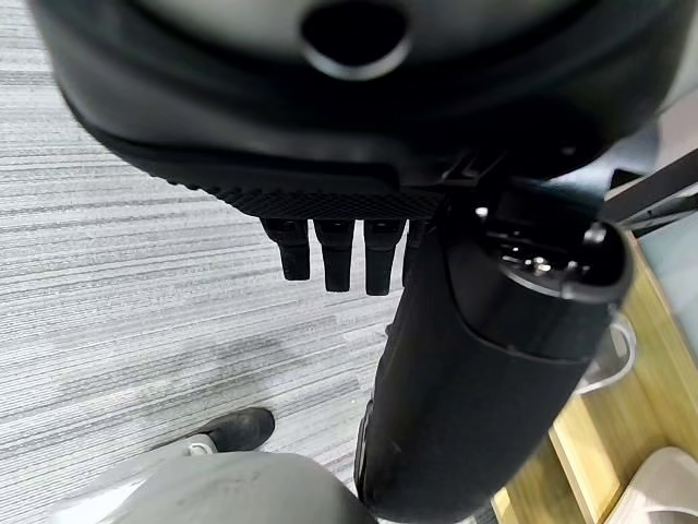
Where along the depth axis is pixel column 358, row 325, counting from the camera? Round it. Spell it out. sixty-four centimetres
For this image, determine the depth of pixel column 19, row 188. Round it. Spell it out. forty-nine centimetres
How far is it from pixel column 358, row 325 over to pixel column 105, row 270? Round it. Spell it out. forty-two centimetres
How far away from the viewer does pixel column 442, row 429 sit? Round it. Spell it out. seven centimetres
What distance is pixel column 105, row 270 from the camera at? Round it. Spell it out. fifty-one centimetres
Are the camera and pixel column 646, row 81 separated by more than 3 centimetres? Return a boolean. true
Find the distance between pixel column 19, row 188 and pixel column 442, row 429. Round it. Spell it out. seventy centimetres
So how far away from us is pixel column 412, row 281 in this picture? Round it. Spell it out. seven centimetres
